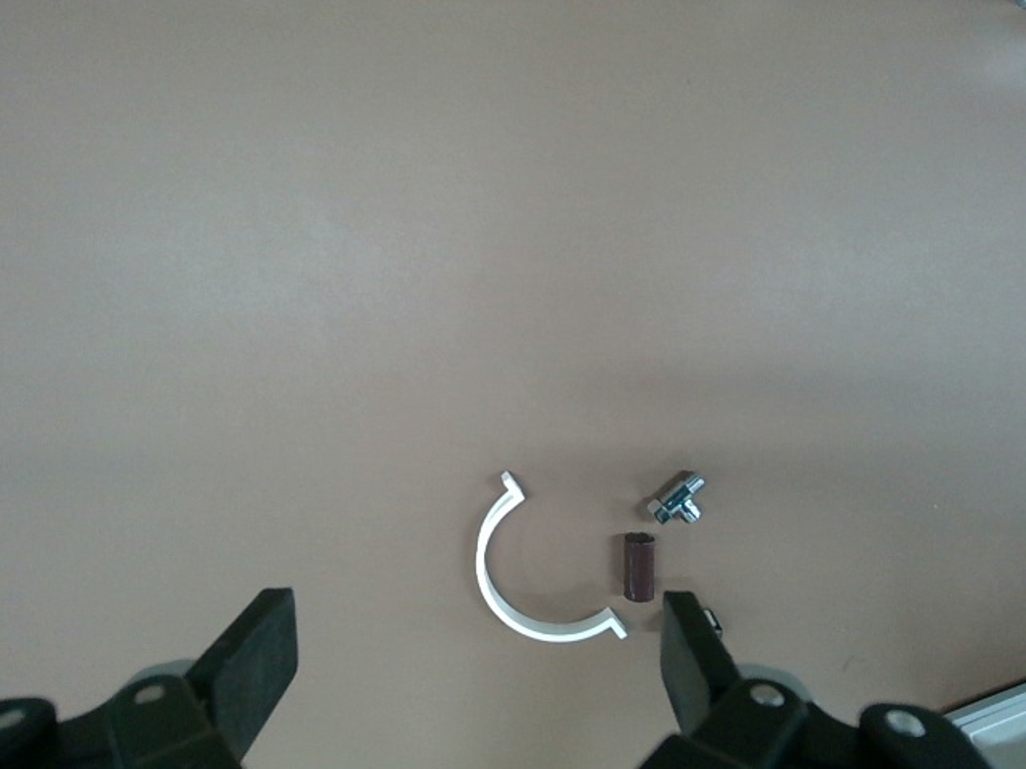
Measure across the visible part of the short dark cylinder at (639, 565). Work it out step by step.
Real size ≈ 6.6 cm
Endpoints: (639, 532), (639, 601)
Apparent size = 601 - 532 = 69 px
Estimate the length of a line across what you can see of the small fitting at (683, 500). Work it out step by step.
Real size ≈ 5.9 cm
Endpoints: (660, 522), (705, 480)
Apparent size = √((705 - 660)² + (522 - 480)²) = 62 px
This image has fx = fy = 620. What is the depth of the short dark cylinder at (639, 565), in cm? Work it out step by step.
Distance from the camera = focal length · real size / apparent size = 620 · 6.6 / 69 = 59.3 cm
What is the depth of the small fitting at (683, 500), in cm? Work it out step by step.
Distance from the camera = focal length · real size / apparent size = 620 · 5.9 / 62 = 59.0 cm
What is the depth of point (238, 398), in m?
0.589
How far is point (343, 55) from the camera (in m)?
0.555
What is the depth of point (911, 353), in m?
0.606
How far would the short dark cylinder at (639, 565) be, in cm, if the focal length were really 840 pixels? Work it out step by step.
Distance from the camera = focal length · real size / apparent size = 840 · 6.6 / 69 = 80.3 cm
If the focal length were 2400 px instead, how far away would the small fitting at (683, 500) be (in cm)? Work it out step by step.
Distance from the camera = focal length · real size / apparent size = 2400 · 5.9 / 62 = 228.4 cm
